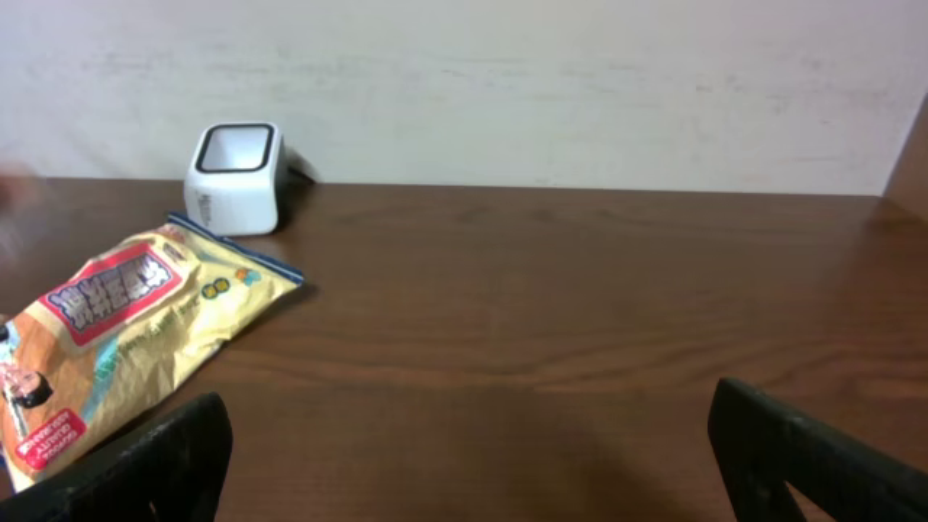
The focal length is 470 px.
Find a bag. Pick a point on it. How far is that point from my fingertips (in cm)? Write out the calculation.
Where the fingertips would meet: pixel (458, 431), depth ≈ 9.5 cm
Bag: pixel (142, 337), depth ≈ 29.6 cm
Ahead = object depth - fingertip depth = 29.6 - 9.5 = 20.1 cm
Right of the fingertips ≈ -20.1 cm
Down from the fingertips ≈ 1.5 cm
Straight-line distance = √(ahead² + right² + down²) = √(20.1² + (-20.1)² + 1.5²) = 28.5 cm
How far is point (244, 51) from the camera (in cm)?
53.2
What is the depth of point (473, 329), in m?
0.374
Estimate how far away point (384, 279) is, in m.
0.431
